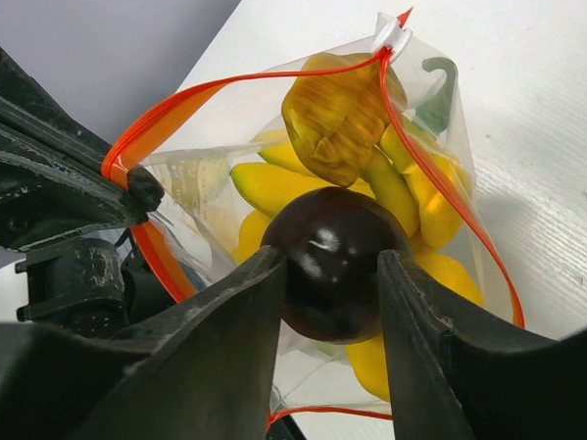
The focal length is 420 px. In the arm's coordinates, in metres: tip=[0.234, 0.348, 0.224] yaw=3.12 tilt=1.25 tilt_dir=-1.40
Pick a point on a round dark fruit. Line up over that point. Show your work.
Round dark fruit: at (333, 228)
Spot straight below the gripper: (330, 254)
Offset right in the picture ≈ 0.005 m
Offset up in the picture ≈ 0.007 m
Picture right, in the arm's axes = (cos(yaw), sin(yaw)) = (cos(3.12), sin(3.12)) = (-1.000, 0.022)
Picture up, in the arm's axes = (-sin(yaw), cos(yaw)) = (-0.022, -1.000)
Move = offset right × picture right + offset up × picture up = 0.005 × (-1.000, 0.022) + 0.007 × (-0.022, -1.000) = (-0.005, -0.007) m
Target = tip + move = (0.234, 0.348) + (-0.005, -0.007) = (0.229, 0.341) m
Distance to move = √((-0.005)² + (-0.007)²) = 0.009 m
Lined up before the move (within 0.02 m)? 0.009 < 0.02, so yes
